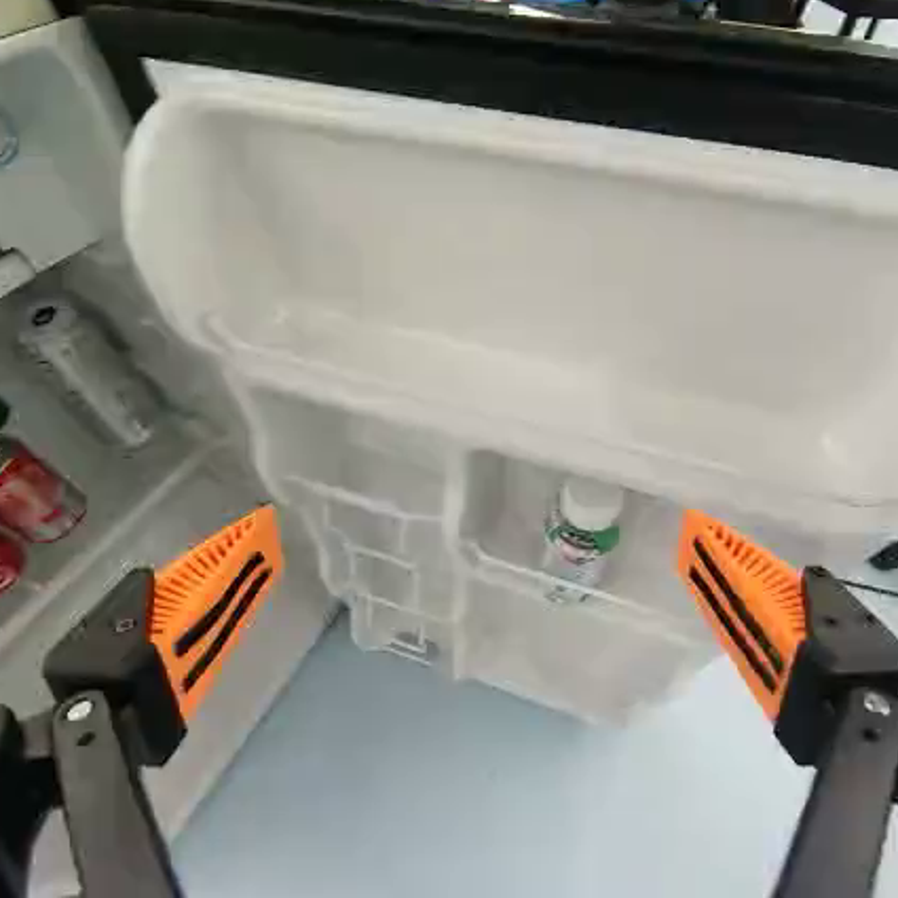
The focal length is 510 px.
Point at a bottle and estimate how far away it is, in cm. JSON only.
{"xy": [588, 508], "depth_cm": 32.0}
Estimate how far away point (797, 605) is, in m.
0.128
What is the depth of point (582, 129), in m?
0.201
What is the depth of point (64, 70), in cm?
24.8
